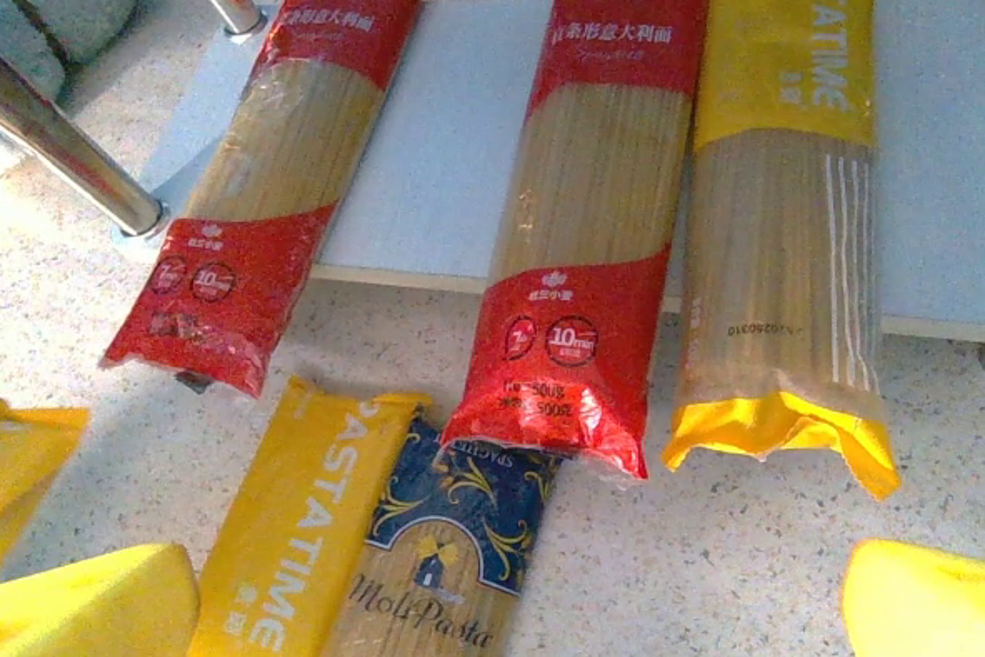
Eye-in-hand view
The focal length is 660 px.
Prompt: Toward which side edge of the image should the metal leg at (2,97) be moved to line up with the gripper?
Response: Right.

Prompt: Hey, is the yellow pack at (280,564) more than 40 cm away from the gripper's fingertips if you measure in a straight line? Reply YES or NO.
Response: NO.

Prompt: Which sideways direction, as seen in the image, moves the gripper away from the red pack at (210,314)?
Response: Right.

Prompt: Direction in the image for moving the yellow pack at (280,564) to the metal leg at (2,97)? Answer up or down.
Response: Up.

